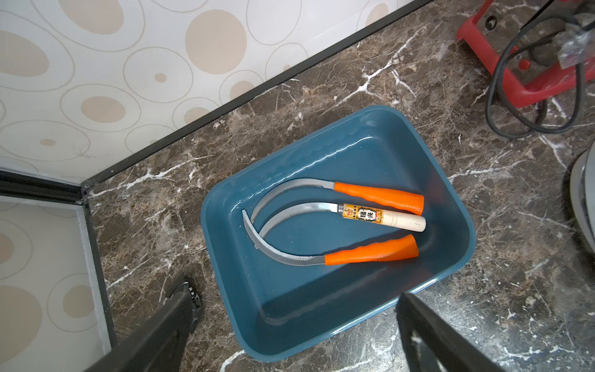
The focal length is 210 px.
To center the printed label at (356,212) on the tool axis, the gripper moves 0.100 metres to the right and 0.102 metres down.
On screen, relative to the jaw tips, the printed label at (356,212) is higher.
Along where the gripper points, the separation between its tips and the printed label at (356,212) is 0.222 metres.
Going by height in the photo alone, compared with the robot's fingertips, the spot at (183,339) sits lower.
